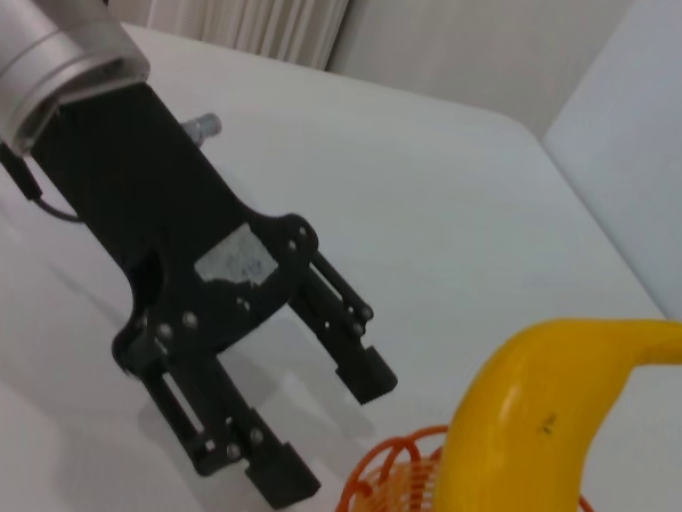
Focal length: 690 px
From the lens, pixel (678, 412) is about 0.42 m away.
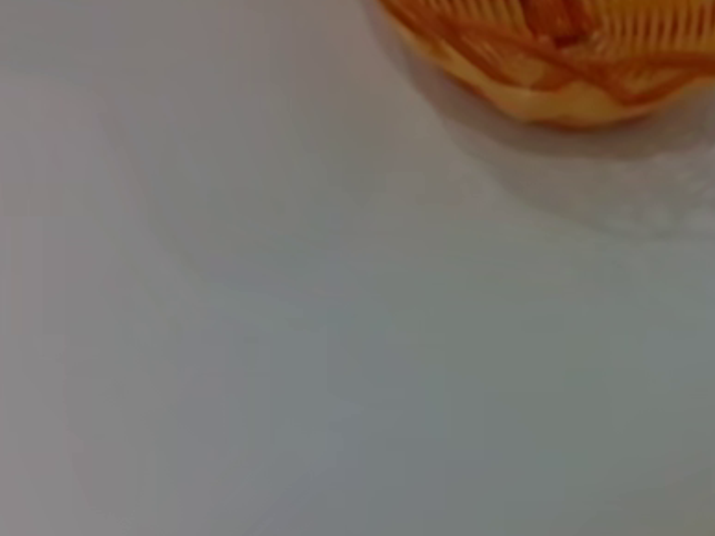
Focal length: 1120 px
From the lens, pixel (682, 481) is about 0.24 m away.
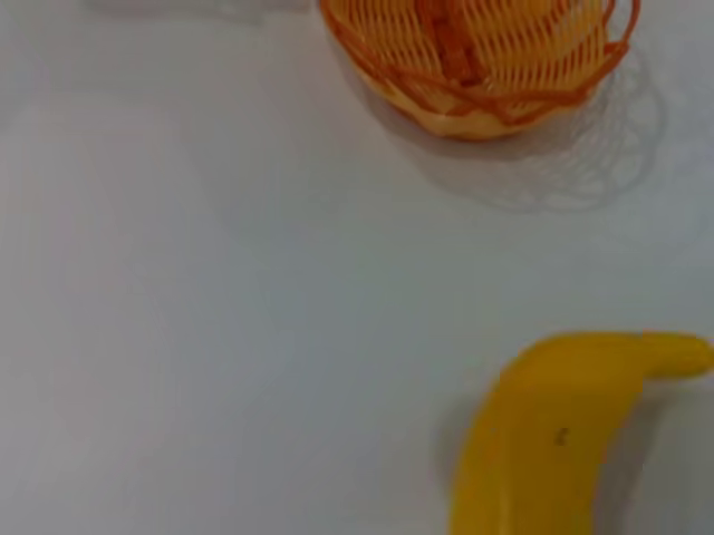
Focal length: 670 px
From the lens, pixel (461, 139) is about 0.28 m away.
